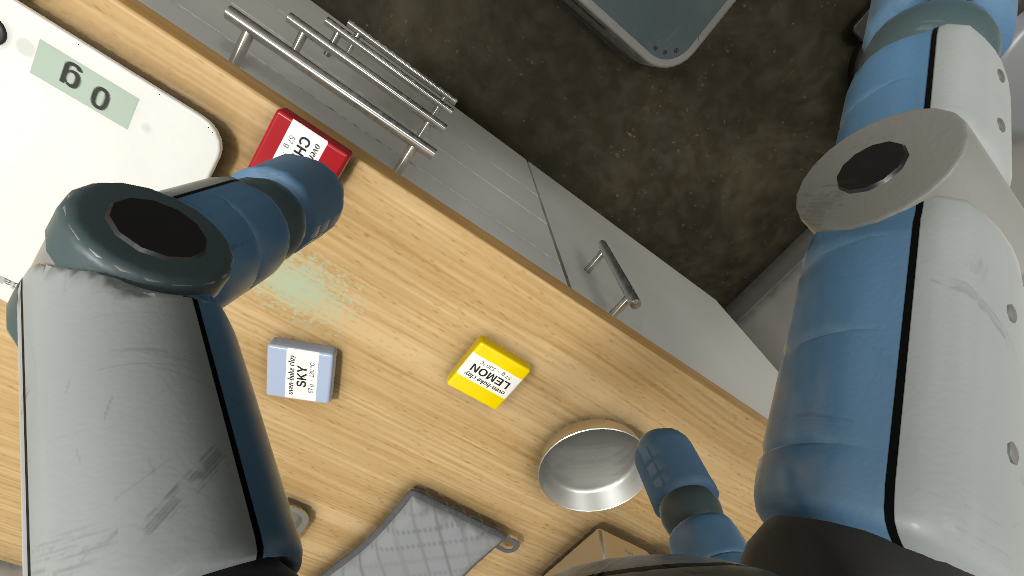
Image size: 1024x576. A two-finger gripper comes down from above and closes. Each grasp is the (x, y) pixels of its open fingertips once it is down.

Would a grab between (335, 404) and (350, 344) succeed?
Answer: No

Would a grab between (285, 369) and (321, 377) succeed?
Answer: No

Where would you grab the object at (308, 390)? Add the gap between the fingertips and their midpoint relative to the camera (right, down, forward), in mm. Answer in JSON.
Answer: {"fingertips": [[259, 360], [347, 374]], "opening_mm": 77, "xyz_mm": [-185, 71, 446]}

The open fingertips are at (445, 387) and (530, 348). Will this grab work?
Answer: Yes

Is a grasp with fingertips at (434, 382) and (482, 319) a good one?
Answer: No

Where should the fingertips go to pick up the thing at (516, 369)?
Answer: [[453, 349], [521, 388]]

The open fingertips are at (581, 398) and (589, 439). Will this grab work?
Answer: Yes

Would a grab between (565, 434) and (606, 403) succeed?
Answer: No

